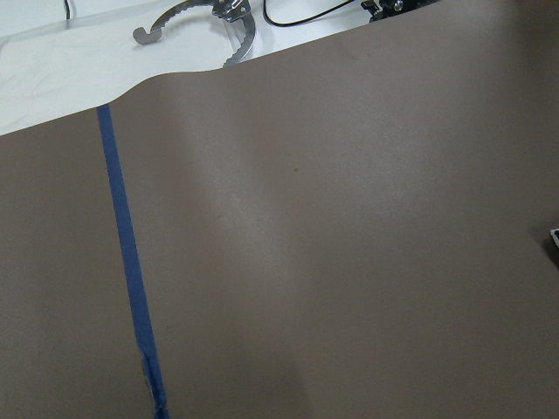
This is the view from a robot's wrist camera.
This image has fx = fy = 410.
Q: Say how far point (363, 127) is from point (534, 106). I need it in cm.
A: Approximately 12.5 cm.
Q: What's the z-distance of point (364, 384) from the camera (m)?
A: I'd say 0.216 m.
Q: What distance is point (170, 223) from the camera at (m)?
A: Point (170, 223) sits about 0.269 m away.
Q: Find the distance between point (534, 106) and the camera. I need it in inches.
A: It's roughly 11.6 in from the lens.
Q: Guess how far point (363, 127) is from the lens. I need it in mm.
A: Depth: 296 mm.
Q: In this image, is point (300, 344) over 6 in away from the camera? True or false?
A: true
